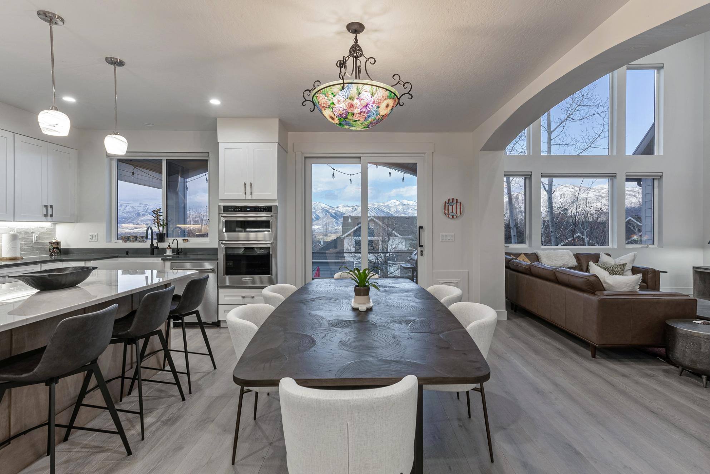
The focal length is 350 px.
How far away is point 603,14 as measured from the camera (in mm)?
2236

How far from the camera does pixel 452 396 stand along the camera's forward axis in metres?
2.61

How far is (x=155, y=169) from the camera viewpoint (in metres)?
5.07

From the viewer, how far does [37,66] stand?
2.96 meters

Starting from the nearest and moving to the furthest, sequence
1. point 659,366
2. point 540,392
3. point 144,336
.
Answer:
1. point 144,336
2. point 540,392
3. point 659,366

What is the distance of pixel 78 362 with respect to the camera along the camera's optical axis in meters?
1.62

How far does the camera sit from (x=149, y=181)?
5086 millimetres

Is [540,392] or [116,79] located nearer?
[540,392]

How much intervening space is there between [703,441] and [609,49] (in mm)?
2470

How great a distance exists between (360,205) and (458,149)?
1.64m

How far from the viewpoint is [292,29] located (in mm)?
2398

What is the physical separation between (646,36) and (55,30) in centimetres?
388

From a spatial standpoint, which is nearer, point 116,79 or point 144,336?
point 144,336

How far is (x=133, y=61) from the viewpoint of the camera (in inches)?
113

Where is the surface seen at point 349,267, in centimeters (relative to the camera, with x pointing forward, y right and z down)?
(518, -9, 46)

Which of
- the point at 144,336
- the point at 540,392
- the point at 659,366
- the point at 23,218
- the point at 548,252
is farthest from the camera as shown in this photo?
the point at 548,252

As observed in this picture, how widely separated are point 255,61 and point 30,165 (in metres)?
3.45

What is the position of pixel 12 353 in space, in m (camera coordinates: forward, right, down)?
(1.77, -1.75, 0.60)

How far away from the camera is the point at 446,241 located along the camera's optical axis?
5039 mm

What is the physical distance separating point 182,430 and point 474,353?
1.86 m

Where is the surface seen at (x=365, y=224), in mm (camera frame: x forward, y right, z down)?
(5113, 151, -191)

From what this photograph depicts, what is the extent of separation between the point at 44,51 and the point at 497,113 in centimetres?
431
